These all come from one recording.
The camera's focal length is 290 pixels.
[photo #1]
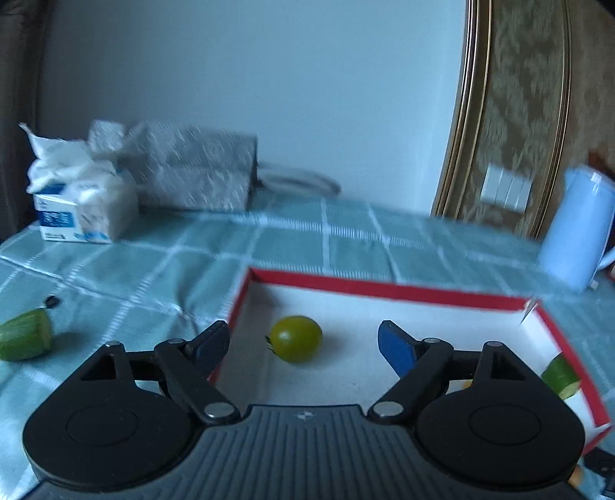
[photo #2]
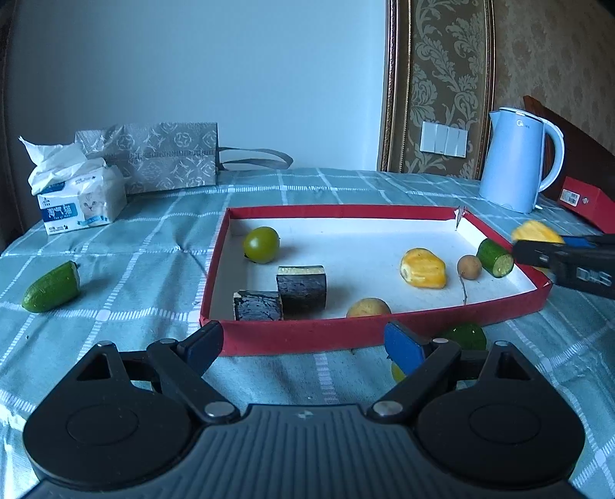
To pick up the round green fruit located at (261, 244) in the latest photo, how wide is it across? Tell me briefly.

0.035 metres

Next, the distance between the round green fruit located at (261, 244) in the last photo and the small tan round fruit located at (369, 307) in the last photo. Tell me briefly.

Roughly 0.122 metres.

